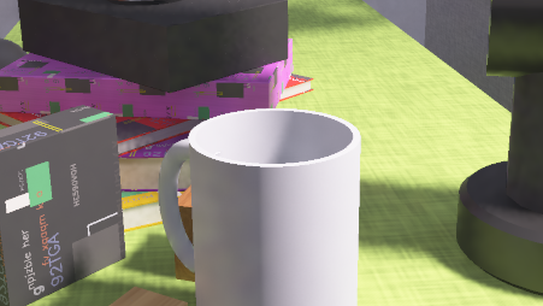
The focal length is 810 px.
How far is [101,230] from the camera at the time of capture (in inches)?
17.61

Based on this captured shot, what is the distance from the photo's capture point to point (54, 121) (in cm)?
42.5

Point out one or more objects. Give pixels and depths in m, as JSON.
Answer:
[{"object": "box", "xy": [45, 204], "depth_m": 0.412}, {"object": "mug", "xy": [270, 245], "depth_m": 0.330}]

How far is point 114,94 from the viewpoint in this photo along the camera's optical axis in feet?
1.786

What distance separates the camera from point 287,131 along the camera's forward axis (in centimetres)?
38.7

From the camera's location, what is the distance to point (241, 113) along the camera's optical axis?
38.1cm

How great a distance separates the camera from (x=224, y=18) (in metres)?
0.524

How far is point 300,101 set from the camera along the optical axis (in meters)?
0.745

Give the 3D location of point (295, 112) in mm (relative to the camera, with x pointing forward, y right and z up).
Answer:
(383, 11, 19)

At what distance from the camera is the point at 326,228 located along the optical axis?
0.335 metres
